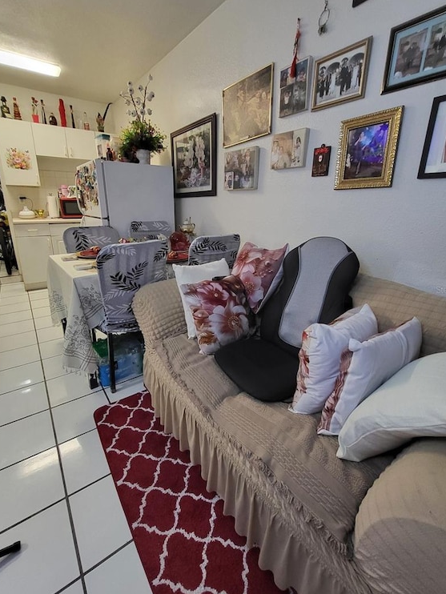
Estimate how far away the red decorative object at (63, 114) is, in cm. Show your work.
Edge pixels: (60, 98), (64, 127)
Physical size ≈ 40.1 cm
Size in pixels = sqrt((64 - 60)^2 + (127 - 98)^2) = 29 px
Focal length ≈ 260 px
Depth = focal length * physical size / size in pixels = 260 * 40.1 / 29 = 359.5 cm
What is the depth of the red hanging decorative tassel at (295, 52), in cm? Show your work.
Edge pixels: (299, 18), (292, 78)
Physical size ≈ 35.9 cm
Size in pixels = sqrt((299 - 292)^2 + (78 - 18)^2) = 60 px
Depth = focal length * physical size / size in pixels = 260 * 35.9 / 60 = 155.6 cm
